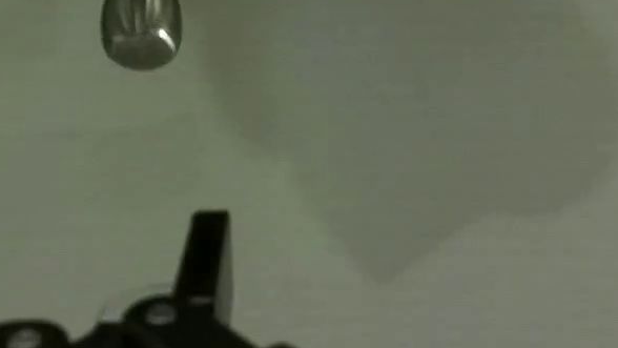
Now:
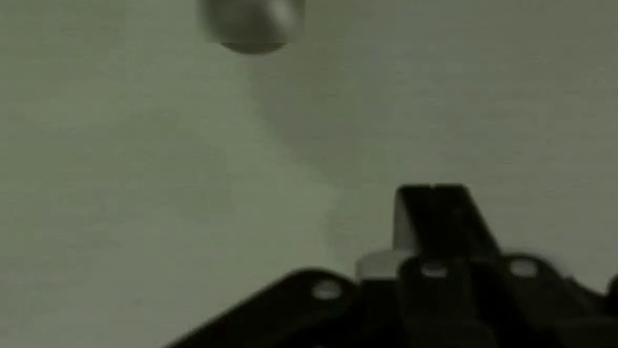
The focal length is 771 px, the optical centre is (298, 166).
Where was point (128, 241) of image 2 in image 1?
[69, 228]
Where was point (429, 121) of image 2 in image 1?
[327, 111]
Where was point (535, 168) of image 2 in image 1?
[419, 148]
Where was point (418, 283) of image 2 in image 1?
on the gripper
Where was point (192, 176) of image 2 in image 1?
[123, 168]
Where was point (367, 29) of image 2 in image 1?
[269, 33]
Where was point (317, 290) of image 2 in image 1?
on the gripper
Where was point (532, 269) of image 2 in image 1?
on the gripper
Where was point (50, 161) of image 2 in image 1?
out of view
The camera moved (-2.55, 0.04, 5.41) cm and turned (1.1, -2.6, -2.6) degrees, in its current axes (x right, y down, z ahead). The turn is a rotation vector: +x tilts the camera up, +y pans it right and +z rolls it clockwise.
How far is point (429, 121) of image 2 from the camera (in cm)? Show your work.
Match in image 1: (327, 111)
Lens distortion: small
With the camera's turn undone = (327, 111) rotated by (-1.1, 2.6, 2.6) degrees = (364, 128)
Shift in x = 364 - 429 = -65 px
Pixels from centre = 364 - 298 = 66 px
Depth = (focal length × move right - pixels from centre × move ahead) / shift = (771 × (-2.55) - 66 × 5.41) / (-65) = (-1966.05 - 357.06) / (-65) = -2323.11 / (-65) = 35.7 cm
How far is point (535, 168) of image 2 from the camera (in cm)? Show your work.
Match in image 1: (419, 148)
Lens distortion: small
With the camera's turn undone = (419, 148) rotated by (-1.1, 2.6, 2.6) degrees = (455, 169)
Shift in x = 455 - 535 = -80 px
Pixels from centre = 455 - 298 = 157 px
Depth = (focal length × move right - pixels from centre × move ahead) / shift = (771 × (-2.55) - 157 × 5.41) / (-80) = (-1966.05 - 849.37) / (-80) = -2815.42 / (-80) = 35.2 cm
